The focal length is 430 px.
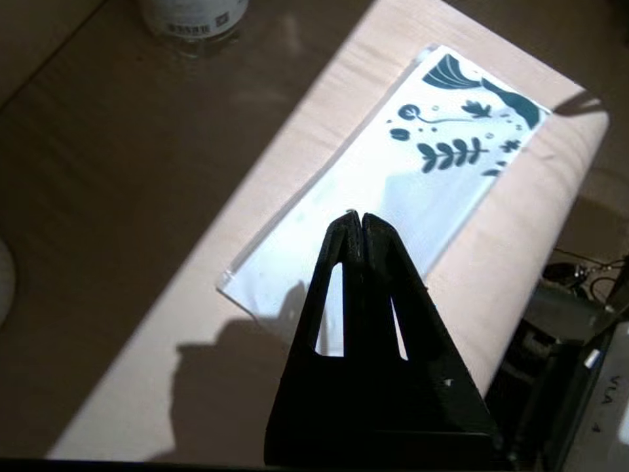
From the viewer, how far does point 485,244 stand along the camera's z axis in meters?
0.277

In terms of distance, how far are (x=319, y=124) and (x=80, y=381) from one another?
209mm

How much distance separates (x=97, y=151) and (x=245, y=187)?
0.092 metres

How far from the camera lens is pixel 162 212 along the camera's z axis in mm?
257

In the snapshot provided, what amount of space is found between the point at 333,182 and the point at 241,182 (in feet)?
0.194

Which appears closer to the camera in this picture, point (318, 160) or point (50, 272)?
point (50, 272)

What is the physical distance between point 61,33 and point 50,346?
19.6cm

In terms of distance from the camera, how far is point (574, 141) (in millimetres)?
301

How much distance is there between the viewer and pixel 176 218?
25.7 cm

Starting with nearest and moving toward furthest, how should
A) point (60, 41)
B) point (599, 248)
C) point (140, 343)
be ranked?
point (140, 343) → point (60, 41) → point (599, 248)

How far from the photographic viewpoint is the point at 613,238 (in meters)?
1.139

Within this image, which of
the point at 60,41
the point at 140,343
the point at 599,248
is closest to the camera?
the point at 140,343

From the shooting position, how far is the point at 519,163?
0.292m

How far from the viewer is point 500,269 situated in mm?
274

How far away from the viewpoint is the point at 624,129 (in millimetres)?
1199

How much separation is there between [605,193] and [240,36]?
4.021ft

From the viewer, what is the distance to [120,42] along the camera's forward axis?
28.2 centimetres

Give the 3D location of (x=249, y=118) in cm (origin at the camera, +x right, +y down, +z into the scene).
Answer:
(-4.2, -7.7, 27.9)

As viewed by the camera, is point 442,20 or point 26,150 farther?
point 442,20

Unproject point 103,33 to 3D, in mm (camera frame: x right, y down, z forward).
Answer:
(-140, -134, 282)

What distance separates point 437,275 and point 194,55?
215 mm

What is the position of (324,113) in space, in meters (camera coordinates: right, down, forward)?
(0.007, -0.082, 0.286)

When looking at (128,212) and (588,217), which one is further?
(588,217)
